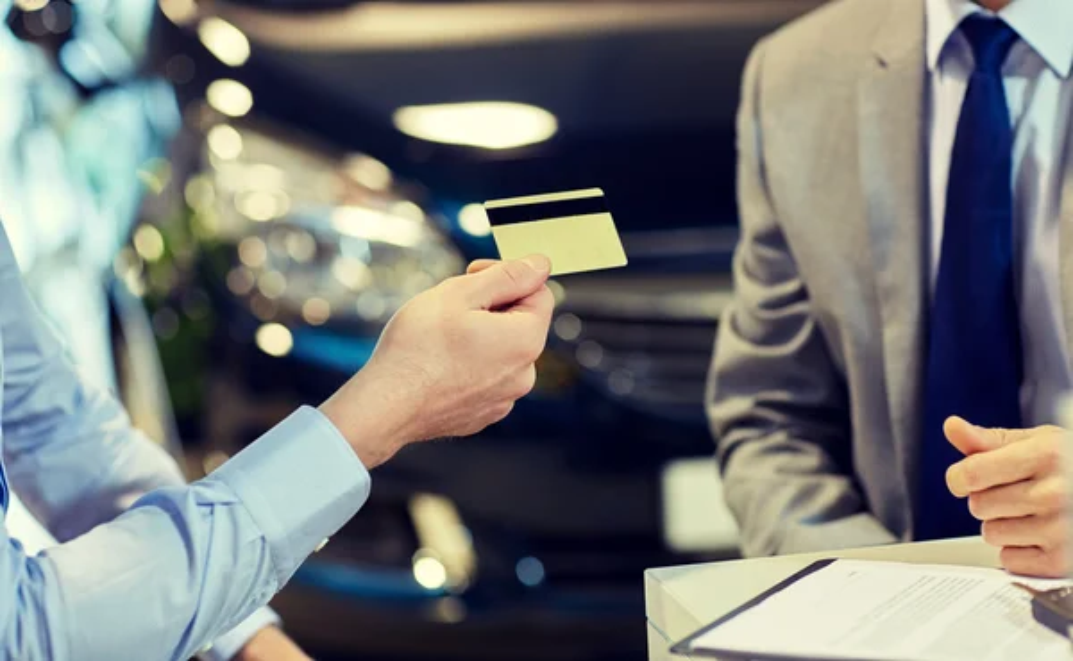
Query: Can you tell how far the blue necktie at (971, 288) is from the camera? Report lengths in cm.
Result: Estimated at 146.1cm.
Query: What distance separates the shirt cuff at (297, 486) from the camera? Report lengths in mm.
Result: 1180mm.
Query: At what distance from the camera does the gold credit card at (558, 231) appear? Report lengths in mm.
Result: 1222mm.
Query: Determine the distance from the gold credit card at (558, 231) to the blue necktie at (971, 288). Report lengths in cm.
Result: Estimated: 39.7cm.
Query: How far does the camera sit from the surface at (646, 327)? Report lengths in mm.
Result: I'd estimate 1989mm.
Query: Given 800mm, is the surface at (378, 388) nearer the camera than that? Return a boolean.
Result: false
